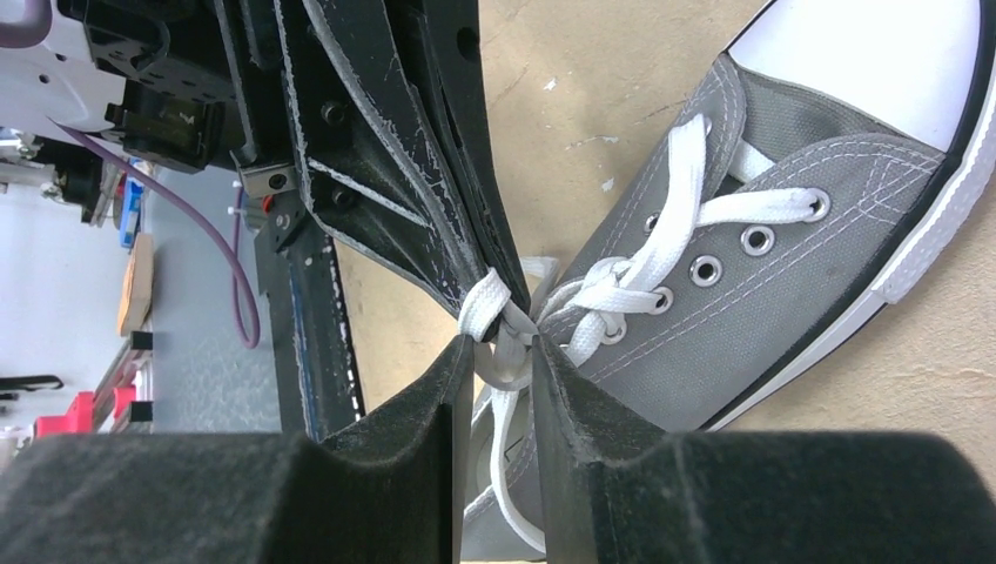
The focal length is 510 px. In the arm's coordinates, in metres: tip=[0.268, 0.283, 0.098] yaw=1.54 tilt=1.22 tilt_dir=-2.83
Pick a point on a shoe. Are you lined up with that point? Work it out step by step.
Shoe: at (789, 212)
Going straight down, the gripper lands at: (501, 342)
Error right in the picture ~ 0.069 m
Error up in the picture ~ 0.034 m
Picture right, in the arm's axes = (cos(yaw), sin(yaw)) = (cos(1.54), sin(1.54)) = (0.031, 1.000)
Picture up, in the arm's axes = (-sin(yaw), cos(yaw)) = (-1.000, 0.031)
Move = error right * picture right + error up * picture up = 0.069 * (0.031, 1.000) + 0.034 * (-1.000, 0.031) = (-0.032, 0.070) m
New position = tip + move = (0.268, 0.283) + (-0.032, 0.070) = (0.236, 0.353) m
Distance to move = sqrt((-0.032)**2 + 0.070**2) = 0.077 m
Lined up (within 0.02 m)? 0.077 >= 0.02, so no
